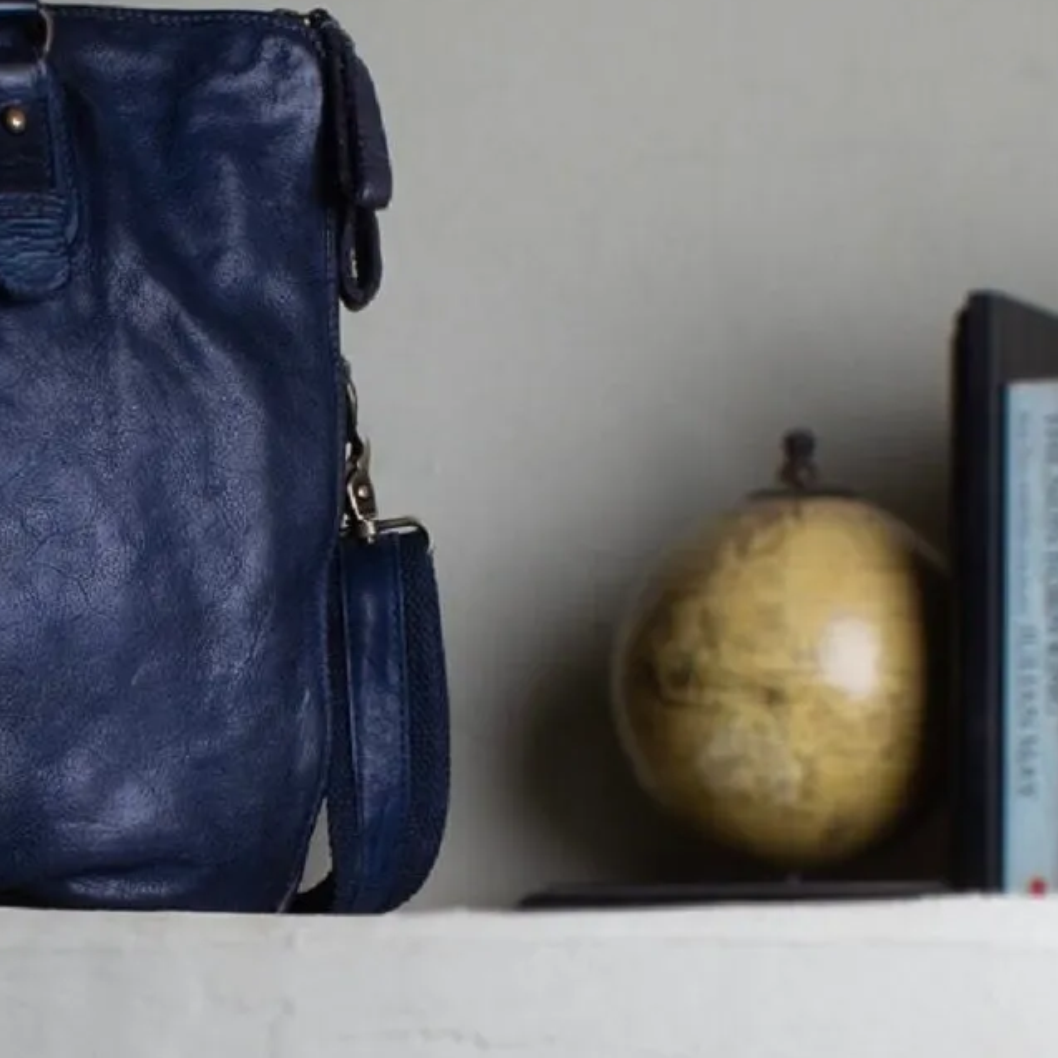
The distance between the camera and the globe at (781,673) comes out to 1.77 m.
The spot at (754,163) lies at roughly 1.93 m from the camera.
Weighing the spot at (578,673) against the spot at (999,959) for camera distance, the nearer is the spot at (999,959).
